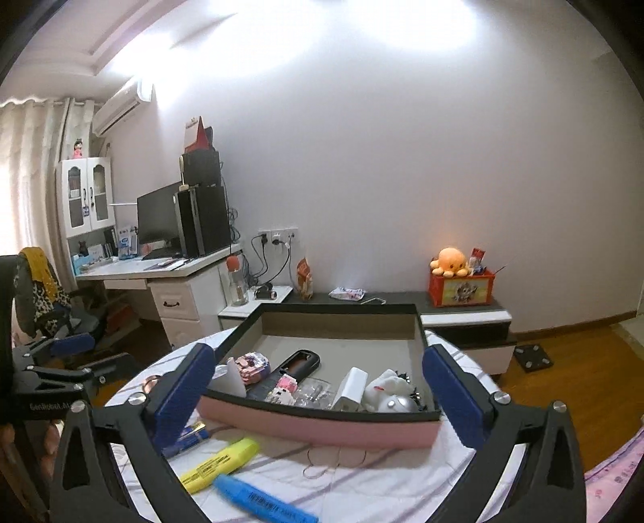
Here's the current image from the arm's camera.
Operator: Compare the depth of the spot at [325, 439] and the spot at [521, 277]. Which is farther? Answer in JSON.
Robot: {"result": "spot at [521, 277]"}
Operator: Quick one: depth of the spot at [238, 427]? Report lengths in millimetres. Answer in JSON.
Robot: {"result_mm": 238}
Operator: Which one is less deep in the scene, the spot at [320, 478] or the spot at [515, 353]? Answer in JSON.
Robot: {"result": "spot at [320, 478]"}
